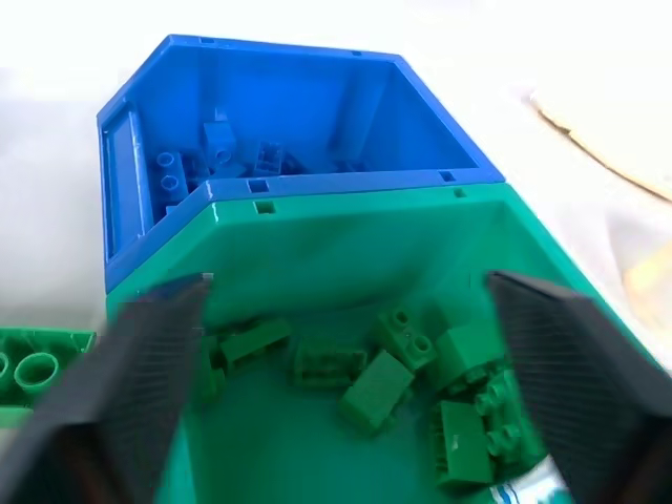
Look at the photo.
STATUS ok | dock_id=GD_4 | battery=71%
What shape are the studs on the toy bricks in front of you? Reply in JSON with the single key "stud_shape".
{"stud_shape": "round"}

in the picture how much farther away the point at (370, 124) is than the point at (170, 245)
roughly 13.6 centimetres

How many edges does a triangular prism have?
Nine edges

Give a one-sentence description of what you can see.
Two open plastic bins, one blue and one green, sit on a white surface with toy bricks of matching colours inside, and the blurry dark gripper fingers are at the sides.

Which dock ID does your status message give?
GD_4

